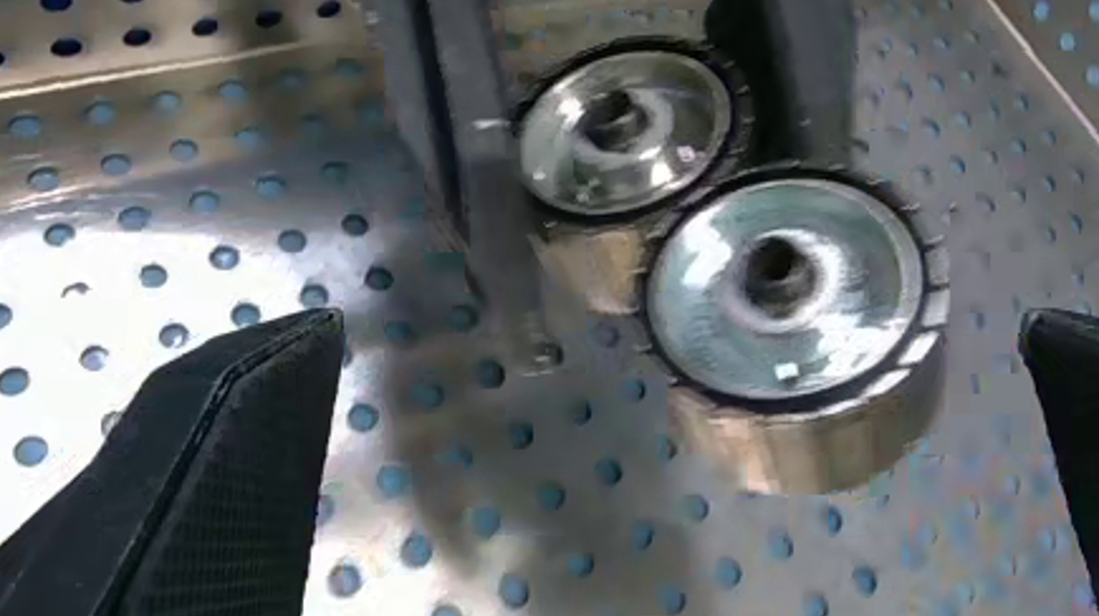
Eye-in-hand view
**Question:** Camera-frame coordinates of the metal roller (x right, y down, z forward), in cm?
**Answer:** 2.6, 0.5, 11.7

